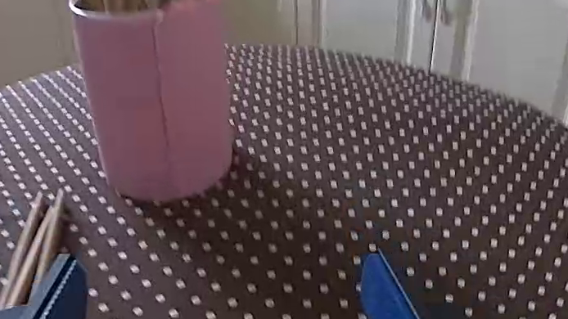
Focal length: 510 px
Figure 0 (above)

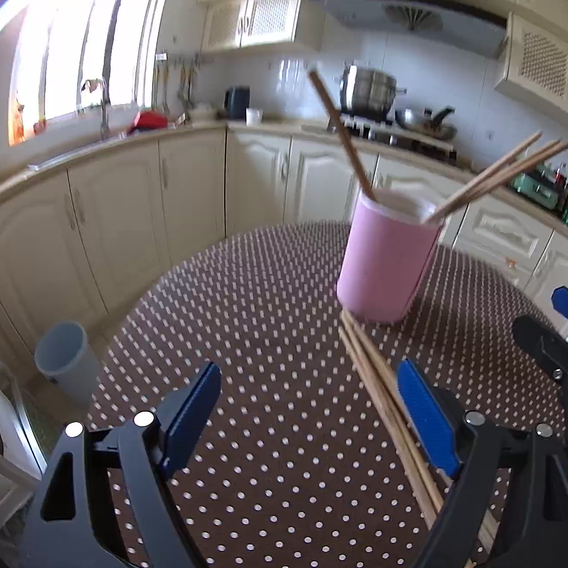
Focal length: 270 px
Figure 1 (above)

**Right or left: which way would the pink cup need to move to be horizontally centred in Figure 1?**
left

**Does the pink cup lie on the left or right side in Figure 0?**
left

